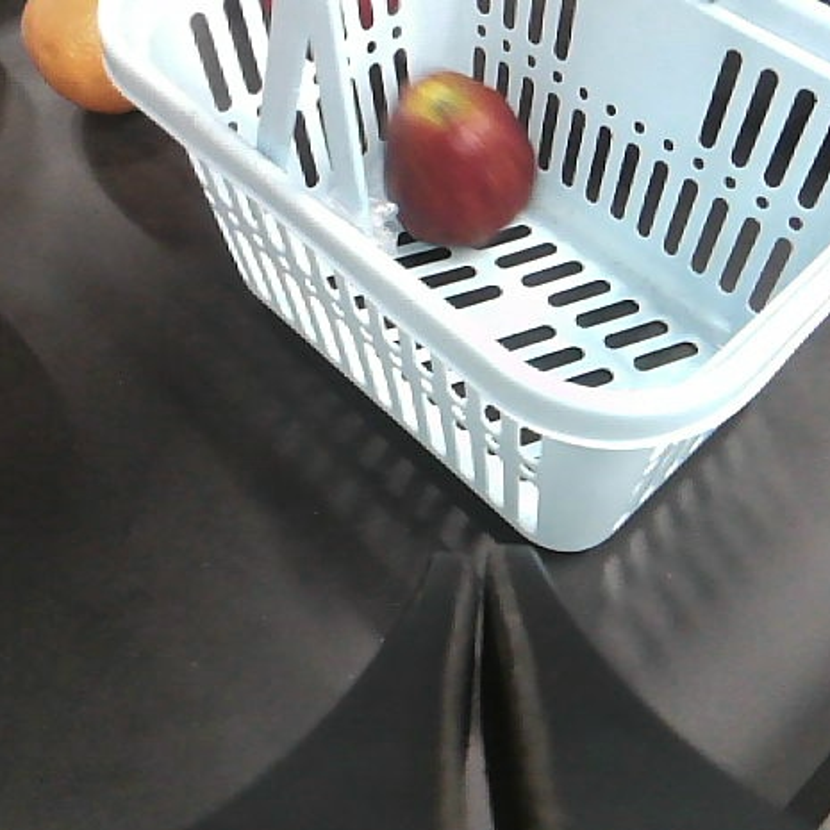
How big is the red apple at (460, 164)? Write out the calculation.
Real span ≈ 7.5 cm
Endpoints: (460, 75), (460, 243)
Apparent span = 243 − 75 = 168 px
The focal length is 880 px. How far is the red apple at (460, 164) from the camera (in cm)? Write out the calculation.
Distance from the camera = focal length × real span / apparent span = 880 × 7.5 / 168 = 39.3 cm
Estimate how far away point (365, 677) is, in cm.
8.5
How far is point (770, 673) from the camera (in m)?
0.333
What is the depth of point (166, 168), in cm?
48.5
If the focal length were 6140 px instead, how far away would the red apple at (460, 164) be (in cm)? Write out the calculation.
Distance from the camera = focal length × real span / apparent span = 6140 × 7.5 / 168 = 274.1 cm
